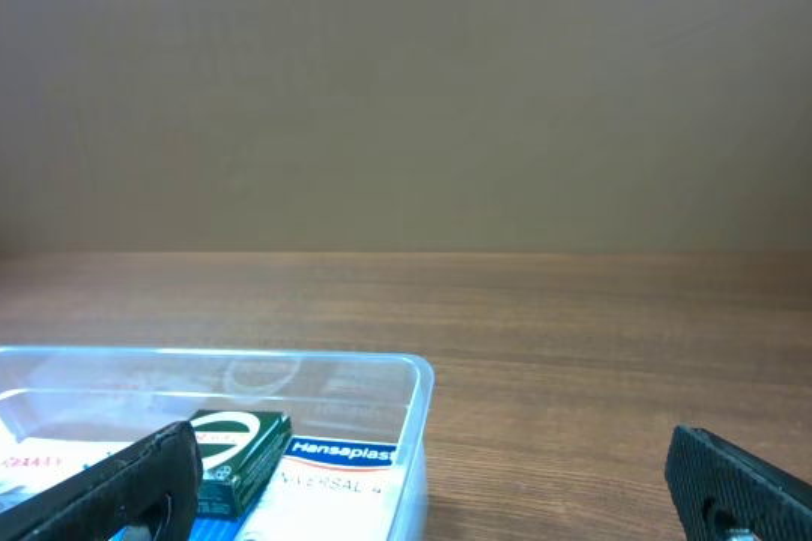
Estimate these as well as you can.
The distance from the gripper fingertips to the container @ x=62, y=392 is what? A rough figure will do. approx. 36 cm
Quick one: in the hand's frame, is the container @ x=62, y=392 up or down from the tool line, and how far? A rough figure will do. 14 cm down
